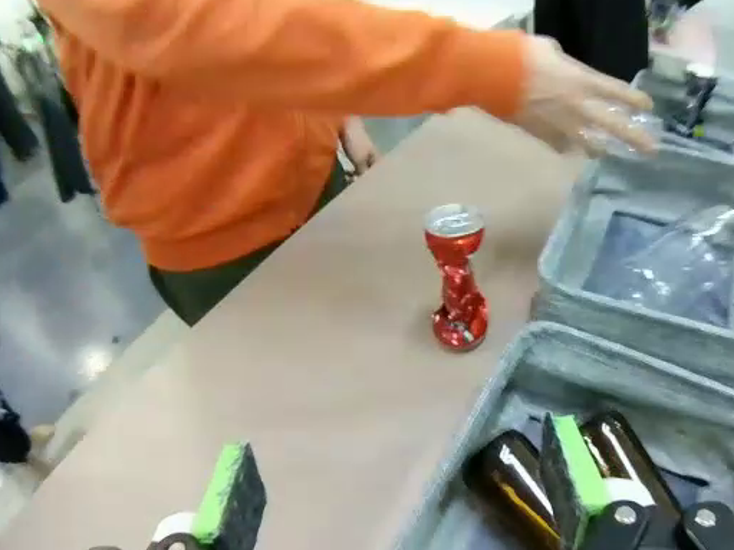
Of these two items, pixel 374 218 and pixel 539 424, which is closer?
pixel 539 424

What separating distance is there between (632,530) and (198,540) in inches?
3.44

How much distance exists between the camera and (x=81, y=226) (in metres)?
2.41

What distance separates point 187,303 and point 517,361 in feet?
1.58

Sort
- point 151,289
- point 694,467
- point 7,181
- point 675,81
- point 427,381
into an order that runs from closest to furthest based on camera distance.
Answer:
1. point 694,467
2. point 427,381
3. point 675,81
4. point 151,289
5. point 7,181

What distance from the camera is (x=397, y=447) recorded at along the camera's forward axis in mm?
405

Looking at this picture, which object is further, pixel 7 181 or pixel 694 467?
pixel 7 181

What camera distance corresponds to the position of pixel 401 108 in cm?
41.7

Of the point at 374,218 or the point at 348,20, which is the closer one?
the point at 348,20

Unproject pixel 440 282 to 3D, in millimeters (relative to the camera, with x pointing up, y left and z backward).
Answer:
(-7, -77, -546)

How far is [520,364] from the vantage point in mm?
396

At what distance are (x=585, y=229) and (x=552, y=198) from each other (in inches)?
3.86

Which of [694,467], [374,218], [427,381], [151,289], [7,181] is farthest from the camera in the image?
[7,181]

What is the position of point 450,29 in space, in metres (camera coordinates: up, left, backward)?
(0.203, -0.067, -0.393)

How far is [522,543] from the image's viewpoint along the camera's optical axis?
1.038ft

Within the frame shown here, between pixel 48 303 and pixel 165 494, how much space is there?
2.02m

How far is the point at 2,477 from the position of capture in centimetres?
123.7

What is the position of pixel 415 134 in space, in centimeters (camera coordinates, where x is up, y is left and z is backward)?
(22.7, -7.8, -81.5)

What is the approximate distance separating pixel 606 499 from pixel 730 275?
526 mm

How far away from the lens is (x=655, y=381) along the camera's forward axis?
34.3 cm

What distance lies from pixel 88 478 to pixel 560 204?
0.62 m

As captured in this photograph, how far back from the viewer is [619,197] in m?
0.60

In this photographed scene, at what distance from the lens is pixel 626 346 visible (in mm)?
382
